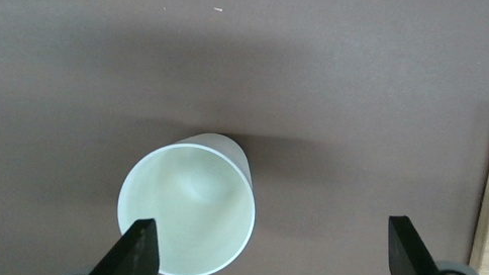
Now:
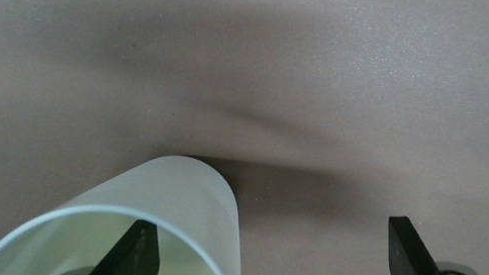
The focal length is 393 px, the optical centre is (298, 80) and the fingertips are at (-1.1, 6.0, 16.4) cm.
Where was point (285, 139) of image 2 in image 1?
[281, 121]
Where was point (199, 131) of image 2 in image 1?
[222, 118]
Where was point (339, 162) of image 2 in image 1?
[318, 134]
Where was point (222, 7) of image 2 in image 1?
[235, 42]
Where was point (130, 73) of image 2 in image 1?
[176, 84]
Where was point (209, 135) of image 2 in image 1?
[229, 120]
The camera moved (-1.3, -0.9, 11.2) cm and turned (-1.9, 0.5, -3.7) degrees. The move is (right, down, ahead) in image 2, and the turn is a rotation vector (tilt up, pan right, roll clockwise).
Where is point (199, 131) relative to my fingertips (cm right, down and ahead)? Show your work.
Match in image 1: (222, 118)
Lens distortion: small
Corrected for the turn = (222, 118) rotated by (1.9, -0.5, 3.7) degrees = (217, 100)
Shift in y = 100 - 131 = -31 px
Pixels from centre = 100 - 80 = 20 px
Depth = (focal length * move down - pixels from centre * move ahead) / shift = (393 * (-0.9) - 20 * 11.2) / (-31) = (-353.7 - 224) / (-31) = -577.7 / (-31) = 18.6 cm
Right of the camera = (x - centre x) * depth / focal length = (199 - 298) * 18.6 / 393 = -4.7 cm
Down from the camera = (y - centre y) * depth / focal length = (131 - 80) * 18.6 / 393 = 2.4 cm
Offset = (right, down, depth) - fingertips = (-4.7, 2.4, 18.6) - (-1.1, 6.0, 16.4) = (-3.6, -3.6, 2.2) cm
Between the fingers? no
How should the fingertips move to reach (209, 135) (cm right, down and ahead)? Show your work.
Match in image 1: (229, 120)
Lens distortion: small
Corrected for the turn = (229, 120) rotated by (1.9, -0.5, 3.7) degrees = (224, 102)
Shift in y = 102 - 135 = -33 px
Pixels from centre = 102 - 80 = 22 px
Depth = (focal length * move down - pixels from centre * move ahead) / shift = (393 * (-0.9) - 22 * 11.2) / (-33) = (-353.7 - 246.4) / (-33) = -600.1 / (-33) = 18.2 cm
Right of the camera = (x - centre x) * depth / focal length = (209 - 298) * 18.2 / 393 = -4.1 cm
Down from the camera = (y - centre y) * depth / focal length = (135 - 80) * 18.2 / 393 = 2.5 cm
Offset = (right, down, depth) - fingertips = (-4.1, 2.5, 18.2) - (-1.1, 6.0, 16.4) = (-3.0, -3.5, 1.8) cm
Between the fingers? no
